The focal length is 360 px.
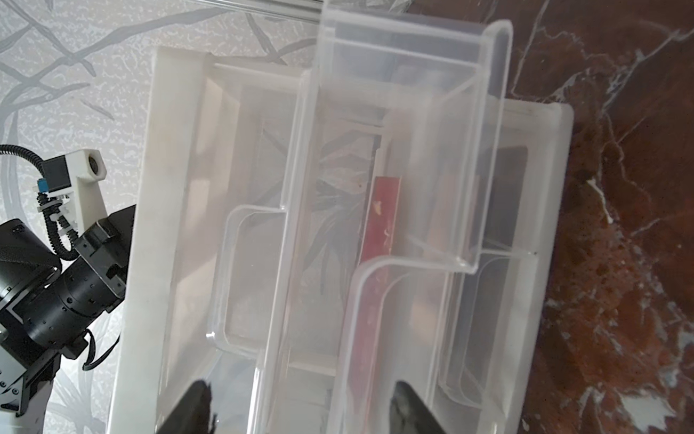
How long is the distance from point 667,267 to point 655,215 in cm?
2.2

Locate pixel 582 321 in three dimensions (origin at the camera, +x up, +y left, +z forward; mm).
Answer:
(-50, -121, 213)

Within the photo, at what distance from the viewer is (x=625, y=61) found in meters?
0.204

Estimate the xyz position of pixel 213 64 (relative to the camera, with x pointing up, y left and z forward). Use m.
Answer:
(0.078, 0.073, 0.182)

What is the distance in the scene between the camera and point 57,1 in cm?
61.6

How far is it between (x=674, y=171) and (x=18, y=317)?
0.504 m

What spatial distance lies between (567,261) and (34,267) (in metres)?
0.441

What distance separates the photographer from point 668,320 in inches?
6.84

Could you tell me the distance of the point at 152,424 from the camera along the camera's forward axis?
182 millimetres

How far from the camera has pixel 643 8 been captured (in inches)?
7.81

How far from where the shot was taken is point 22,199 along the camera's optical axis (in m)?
0.642

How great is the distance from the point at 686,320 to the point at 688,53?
10.6cm

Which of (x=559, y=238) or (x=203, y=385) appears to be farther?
(x=559, y=238)

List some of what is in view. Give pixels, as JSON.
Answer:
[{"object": "red postcard", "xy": [379, 223]}]

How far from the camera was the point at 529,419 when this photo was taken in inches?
9.43

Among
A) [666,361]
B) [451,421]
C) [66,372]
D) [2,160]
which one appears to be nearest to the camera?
[666,361]

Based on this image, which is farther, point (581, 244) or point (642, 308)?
point (581, 244)

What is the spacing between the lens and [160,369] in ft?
0.592
